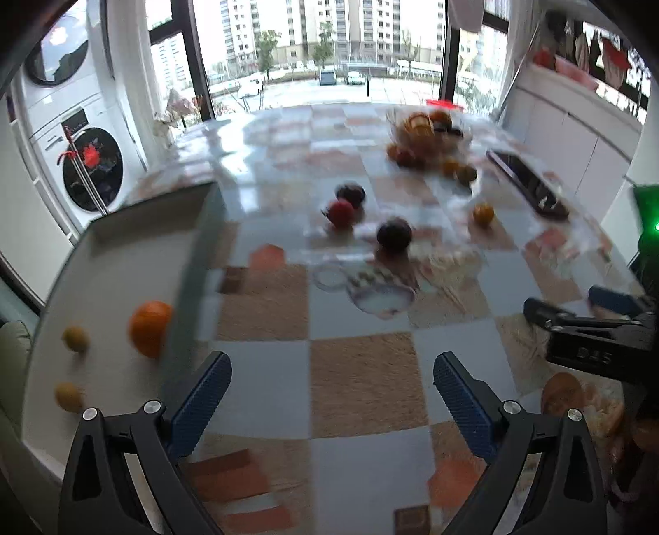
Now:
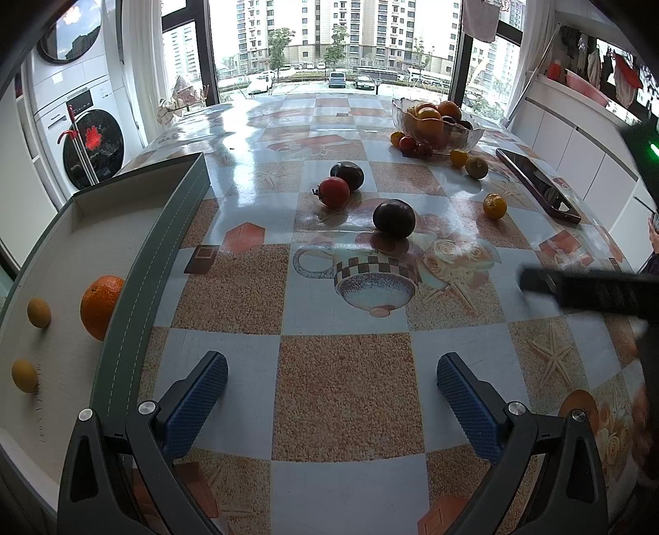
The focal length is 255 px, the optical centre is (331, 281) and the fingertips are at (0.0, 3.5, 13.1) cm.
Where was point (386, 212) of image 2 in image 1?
[387, 231]
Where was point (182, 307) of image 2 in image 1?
[221, 323]
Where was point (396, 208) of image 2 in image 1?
[394, 227]
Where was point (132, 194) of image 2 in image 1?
[148, 220]
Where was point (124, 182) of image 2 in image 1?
[140, 210]
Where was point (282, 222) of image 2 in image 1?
[297, 242]
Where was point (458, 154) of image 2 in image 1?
[449, 164]
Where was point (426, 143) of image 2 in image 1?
[419, 155]
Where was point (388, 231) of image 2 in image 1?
[389, 247]
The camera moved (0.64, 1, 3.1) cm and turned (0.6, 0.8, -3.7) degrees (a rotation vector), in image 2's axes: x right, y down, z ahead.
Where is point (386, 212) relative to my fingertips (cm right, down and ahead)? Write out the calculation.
In image 1: (387, 231)
Lens distortion: small
Corrected for the turn = (387, 231) rotated by (-0.6, -0.8, 3.7) degrees = (386, 237)
Shift in y = 237 - 212 = 25 px
Pixels from centre = 237 - 281 = -44 px
Depth = (focal length * move down - pixels from centre * move ahead) / shift = (255 * 1 - (-44) * 3.1) / 25 = (255 - (-136.4)) / 25 = 391.4 / 25 = 15.7 cm
Right of the camera ~ 3.5 cm
Down from the camera ~ -4.4 cm
Offset = (right, down, depth) - fingertips = (3.5, -4.4, 15.7) - (0.0, 3.5, 13.1) = (3.5, -7.9, 2.6) cm
Between the fingers? no
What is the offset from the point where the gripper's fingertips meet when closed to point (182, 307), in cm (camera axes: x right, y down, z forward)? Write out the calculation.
In image 1: (221, 323)
Lens distortion: too large to triangulate
Estimated depth ~ 13.1 cm
Right of the camera ~ -8.8 cm
Down from the camera ~ 1.5 cm
Offset = (right, down, depth) - fingertips = (-8.8, 1.5, 13.1) - (0.0, 3.5, 13.1) = (-8.8, -2.0, 0.0) cm
Between the fingers? no
